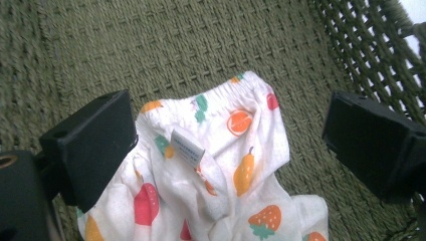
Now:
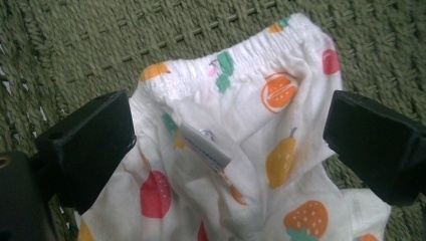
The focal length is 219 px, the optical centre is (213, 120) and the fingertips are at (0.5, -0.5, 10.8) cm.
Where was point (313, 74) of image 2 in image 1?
[262, 109]
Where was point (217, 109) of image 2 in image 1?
[196, 134]
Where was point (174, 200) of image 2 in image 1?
[161, 206]
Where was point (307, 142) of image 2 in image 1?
[262, 158]
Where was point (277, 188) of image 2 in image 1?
[243, 195]
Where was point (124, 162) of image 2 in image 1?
[122, 176]
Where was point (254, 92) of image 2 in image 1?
[222, 122]
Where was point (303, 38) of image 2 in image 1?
[253, 86]
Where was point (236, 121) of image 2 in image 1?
[209, 141]
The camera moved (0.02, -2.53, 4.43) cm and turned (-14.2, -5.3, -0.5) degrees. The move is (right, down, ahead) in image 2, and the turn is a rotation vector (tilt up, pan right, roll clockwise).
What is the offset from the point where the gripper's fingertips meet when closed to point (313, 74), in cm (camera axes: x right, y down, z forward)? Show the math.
Same point in image 1: (262, 109)
Lens distortion: small
With the camera's turn undone = (262, 109) rotated by (14.2, 5.3, 0.5) degrees = (287, 52)
Shift in x = 287 - 313 = -26 px
Pixels from centre = 287 - 213 = 74 px
Depth = (focal length * move right - pixels from centre * move ahead) / shift = (219 * 0.02 - 74 * 4.43) / (-26) = (4.38 - 327.82) / (-26) = -323.44 / (-26) = 12.4 cm
Right of the camera = (x - centre x) * depth / focal length = (313 - 213) * 12.4 / 219 = 5.7 cm
Down from the camera = (y - centre y) * depth / focal length = (74 - 120) * 12.4 / 219 = -2.6 cm
Offset = (right, down, depth) - fingertips = (5.7, -2.6, 12.4) - (0.5, -0.5, 10.8) = (5.2, -2.1, 1.6) cm
If I closed now, would that point be between the fingertips? no
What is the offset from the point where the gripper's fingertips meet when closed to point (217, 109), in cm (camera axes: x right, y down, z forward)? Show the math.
Same point in image 1: (196, 134)
Lens distortion: small
With the camera's turn undone = (196, 134) rotated by (14.2, 5.3, 0.5) degrees = (216, 79)
Shift in y = 79 - 109 = -30 px
Pixels from centre = 79 - 120 = -41 px
Depth = (focal length * move down - pixels from centre * move ahead) / shift = (219 * (-2.53) - (-41) * 4.43) / (-30) = (-554.07 - (-181.63)) / (-30) = -372.44 / (-30) = 12.4 cm
Right of the camera = (x - centre x) * depth / focal length = (217 - 213) * 12.4 / 219 = 0.2 cm
Down from the camera = (y - centre y) * depth / focal length = (109 - 120) * 12.4 / 219 = -0.6 cm
Offset = (right, down, depth) - fingertips = (0.2, -0.6, 12.4) - (0.5, -0.5, 10.8) = (-0.3, -0.1, 1.6) cm
If I closed now, would that point be between the fingertips? no
